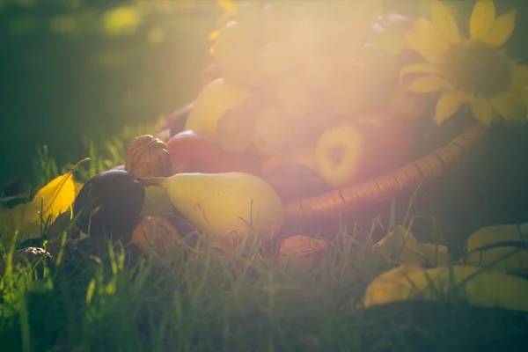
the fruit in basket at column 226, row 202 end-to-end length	10.3 cm.
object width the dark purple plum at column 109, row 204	5.0 cm.
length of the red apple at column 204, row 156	7.4 cm.
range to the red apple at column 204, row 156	83.4 cm.
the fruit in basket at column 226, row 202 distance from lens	76.2 cm.
